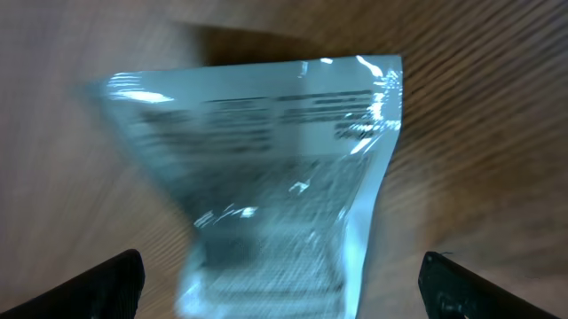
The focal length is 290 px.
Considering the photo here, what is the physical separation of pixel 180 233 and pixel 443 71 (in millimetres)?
121

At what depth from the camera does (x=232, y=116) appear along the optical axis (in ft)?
0.27

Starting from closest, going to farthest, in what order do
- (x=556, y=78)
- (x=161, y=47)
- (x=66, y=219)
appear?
(x=556, y=78)
(x=161, y=47)
(x=66, y=219)

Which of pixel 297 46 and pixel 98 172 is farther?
pixel 98 172

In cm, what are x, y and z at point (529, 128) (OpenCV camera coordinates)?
(6.3, -0.8, 7.3)

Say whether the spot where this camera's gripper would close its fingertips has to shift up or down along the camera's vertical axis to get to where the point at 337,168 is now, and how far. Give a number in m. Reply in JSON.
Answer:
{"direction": "up", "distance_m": 0.032}

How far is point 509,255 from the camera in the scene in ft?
0.30

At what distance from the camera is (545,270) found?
92mm

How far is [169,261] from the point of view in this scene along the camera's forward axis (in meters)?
0.15

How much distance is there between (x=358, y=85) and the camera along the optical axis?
75 millimetres

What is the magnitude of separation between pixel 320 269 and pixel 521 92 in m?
0.08

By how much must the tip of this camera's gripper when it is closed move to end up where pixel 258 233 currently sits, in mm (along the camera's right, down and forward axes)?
(-8, -9, 5)

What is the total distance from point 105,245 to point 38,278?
0.318 ft

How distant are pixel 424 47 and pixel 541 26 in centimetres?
2.3

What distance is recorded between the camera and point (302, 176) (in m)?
0.09

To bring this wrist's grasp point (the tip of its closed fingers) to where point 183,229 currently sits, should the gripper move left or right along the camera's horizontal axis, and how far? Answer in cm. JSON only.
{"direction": "left", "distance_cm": 4.4}

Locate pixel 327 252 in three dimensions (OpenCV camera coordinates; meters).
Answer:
(0.016, 0.033, 0.101)

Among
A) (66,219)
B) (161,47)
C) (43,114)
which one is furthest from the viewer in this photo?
(66,219)

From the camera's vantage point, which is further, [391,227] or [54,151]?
[54,151]

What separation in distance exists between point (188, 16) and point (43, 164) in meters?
0.11

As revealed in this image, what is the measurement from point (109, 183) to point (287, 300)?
3.61 inches

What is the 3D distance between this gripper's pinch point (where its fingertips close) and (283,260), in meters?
0.008

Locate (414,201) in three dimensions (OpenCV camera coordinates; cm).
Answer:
(4.3, 1.4, 9.2)

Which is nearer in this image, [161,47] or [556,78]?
[556,78]

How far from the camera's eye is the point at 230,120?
3.30 inches

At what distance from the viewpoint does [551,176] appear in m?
0.08

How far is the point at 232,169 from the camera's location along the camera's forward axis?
9.2cm
